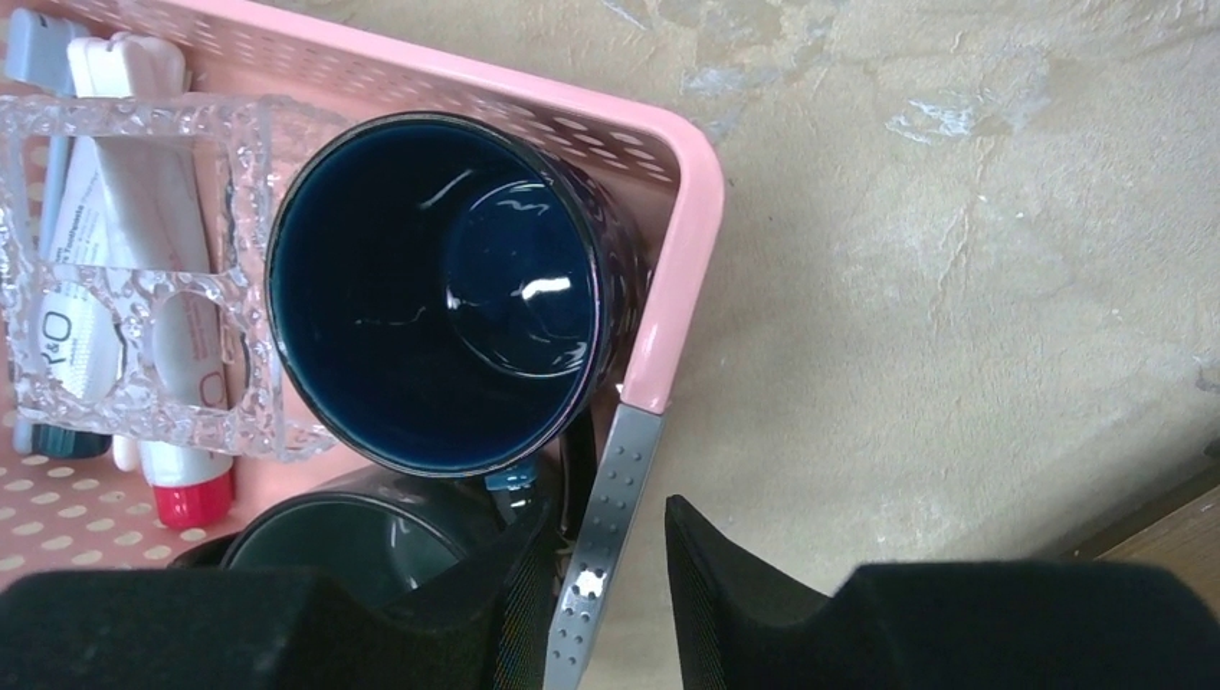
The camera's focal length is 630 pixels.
<question>What width must the gripper clear to close on the blue mug (cm)? Answer in a sentence.</question>
<answer>For the blue mug, the width is 9.0 cm.</answer>
<question>Could you estimate how far the pink basket is from the camera (cm)? Answer in a sentence.</question>
<answer>Looking through the camera, the pink basket is about 25.0 cm away.</answer>
